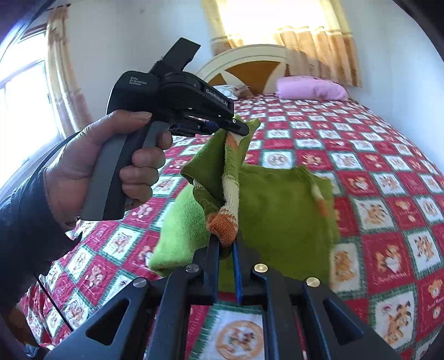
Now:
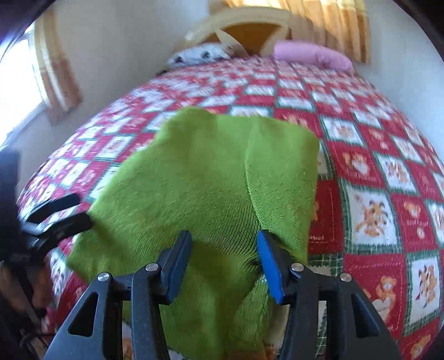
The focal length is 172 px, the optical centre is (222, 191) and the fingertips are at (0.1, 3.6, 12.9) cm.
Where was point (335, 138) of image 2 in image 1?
[342, 167]
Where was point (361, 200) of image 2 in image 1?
[364, 205]
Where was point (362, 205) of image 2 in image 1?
[366, 209]
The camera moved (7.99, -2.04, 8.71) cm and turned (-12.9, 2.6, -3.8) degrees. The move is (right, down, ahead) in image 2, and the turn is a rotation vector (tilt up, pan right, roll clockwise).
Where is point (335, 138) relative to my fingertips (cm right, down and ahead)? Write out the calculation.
Match in image 1: (342, 167)
Lens distortion: too large to triangulate
Depth ≈ 23.1 cm
Right of the camera ≈ 19.1 cm
Down from the camera ≈ -9.0 cm
Offset = (right, down, depth) - fingertips = (19.1, -9.0, 23.1) - (0.1, 3.6, 12.9) = (19.0, -12.6, 10.2) cm
Between the fingers? no
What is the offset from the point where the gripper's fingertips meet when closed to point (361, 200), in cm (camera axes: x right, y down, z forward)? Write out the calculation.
Match in image 1: (364, 205)
Lens distortion: too large to triangulate
Depth ≈ 15.1 cm
Right of the camera ≈ 16.2 cm
Down from the camera ≈ 1.0 cm
Offset = (right, down, depth) - fingertips = (16.2, 1.0, 15.1) - (0.1, 3.6, 12.9) = (16.1, -2.6, 2.2) cm
Between the fingers? no
